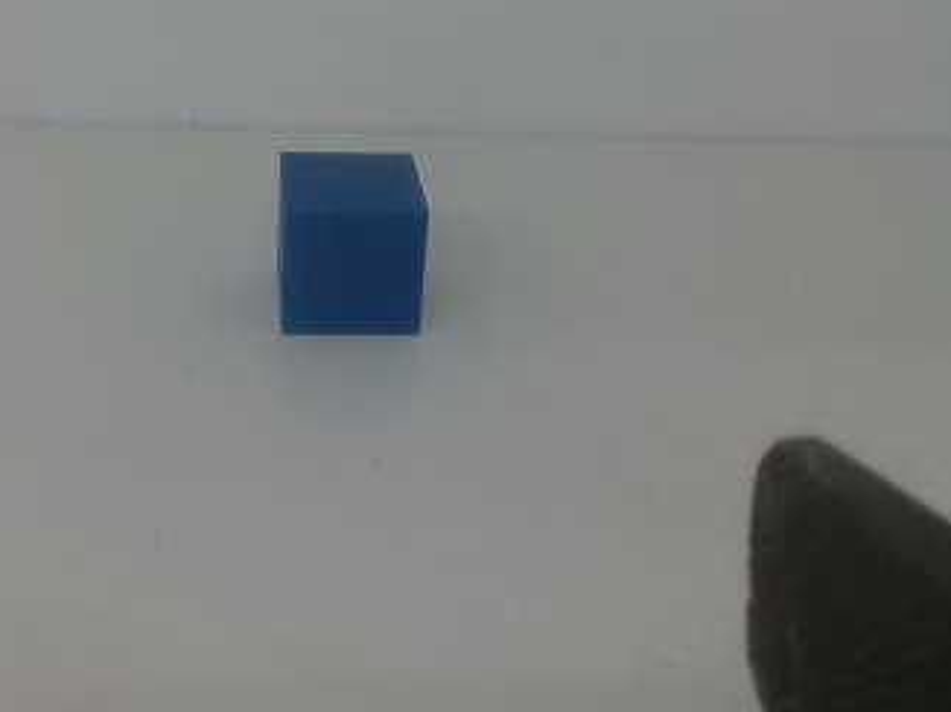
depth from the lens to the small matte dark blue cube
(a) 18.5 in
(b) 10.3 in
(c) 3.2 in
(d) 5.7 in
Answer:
a
